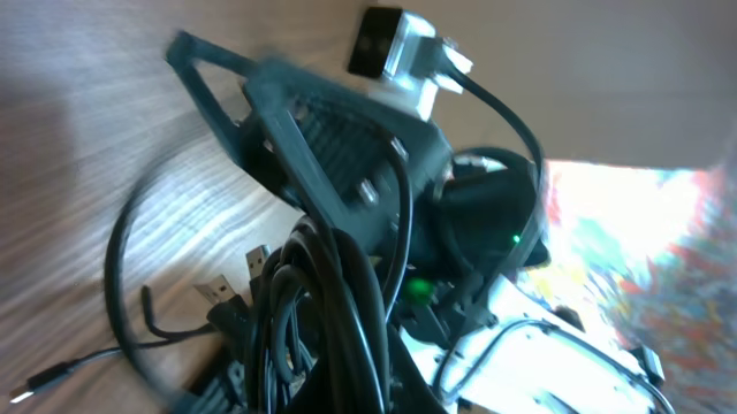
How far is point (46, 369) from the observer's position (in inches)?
8.81

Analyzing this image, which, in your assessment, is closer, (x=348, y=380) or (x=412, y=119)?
(x=348, y=380)

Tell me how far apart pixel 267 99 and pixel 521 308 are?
10.77 inches

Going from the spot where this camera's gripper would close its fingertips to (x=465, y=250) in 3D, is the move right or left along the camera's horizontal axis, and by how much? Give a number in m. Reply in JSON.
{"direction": "right", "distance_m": 0.063}

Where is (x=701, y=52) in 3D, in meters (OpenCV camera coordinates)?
(0.553, -0.260, 0.616)

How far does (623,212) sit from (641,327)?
0.944m

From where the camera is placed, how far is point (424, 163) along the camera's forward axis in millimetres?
158

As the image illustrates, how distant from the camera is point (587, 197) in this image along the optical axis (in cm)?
235.7

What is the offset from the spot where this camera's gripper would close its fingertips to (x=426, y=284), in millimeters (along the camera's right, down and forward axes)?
(42, 21, 170)

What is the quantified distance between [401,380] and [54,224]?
24.8 centimetres

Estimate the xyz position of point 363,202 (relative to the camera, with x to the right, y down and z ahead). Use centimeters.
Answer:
(-0.2, -0.2, 15.1)

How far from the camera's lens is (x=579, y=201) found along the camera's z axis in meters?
2.383

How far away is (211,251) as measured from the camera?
351 millimetres

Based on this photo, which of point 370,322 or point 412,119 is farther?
point 412,119

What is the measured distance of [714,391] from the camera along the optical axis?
270.9cm

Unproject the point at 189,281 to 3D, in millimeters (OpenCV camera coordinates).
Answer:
(-159, 64, 328)

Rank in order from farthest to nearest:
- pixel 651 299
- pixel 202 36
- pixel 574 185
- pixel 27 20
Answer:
pixel 651 299, pixel 574 185, pixel 202 36, pixel 27 20

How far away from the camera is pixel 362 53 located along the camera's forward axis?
21.6 centimetres

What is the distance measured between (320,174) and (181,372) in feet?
0.944

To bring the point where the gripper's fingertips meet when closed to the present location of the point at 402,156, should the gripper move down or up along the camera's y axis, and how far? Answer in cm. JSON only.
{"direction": "up", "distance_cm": 5.5}

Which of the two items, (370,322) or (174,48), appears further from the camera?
(174,48)

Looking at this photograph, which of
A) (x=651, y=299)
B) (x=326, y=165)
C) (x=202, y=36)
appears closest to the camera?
(x=326, y=165)

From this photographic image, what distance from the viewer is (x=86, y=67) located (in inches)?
8.92

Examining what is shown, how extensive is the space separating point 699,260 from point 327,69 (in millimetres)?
2875

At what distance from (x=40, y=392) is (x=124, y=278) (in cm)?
7.7

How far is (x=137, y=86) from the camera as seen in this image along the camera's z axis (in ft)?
0.854

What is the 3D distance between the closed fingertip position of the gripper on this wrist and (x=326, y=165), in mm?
71
